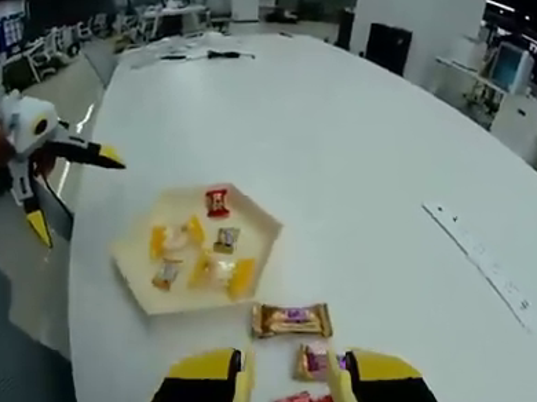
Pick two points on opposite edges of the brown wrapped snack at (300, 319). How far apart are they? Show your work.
Physical size ≈ 8.4 cm
Edge pixels: (252, 321), (329, 319)
Apparent size = √((329 - 252)² + (321 - 319)²) = 77 px
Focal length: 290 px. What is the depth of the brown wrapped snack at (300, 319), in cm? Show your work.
Depth = focal length × physical size / apparent size = 290 × 8.4 / 77 = 31.6 cm
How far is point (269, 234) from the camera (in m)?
0.381
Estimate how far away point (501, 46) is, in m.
1.542
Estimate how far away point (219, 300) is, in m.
0.309
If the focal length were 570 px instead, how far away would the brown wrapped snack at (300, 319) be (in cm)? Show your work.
Depth = focal length × physical size / apparent size = 570 × 8.4 / 77 = 62.2 cm
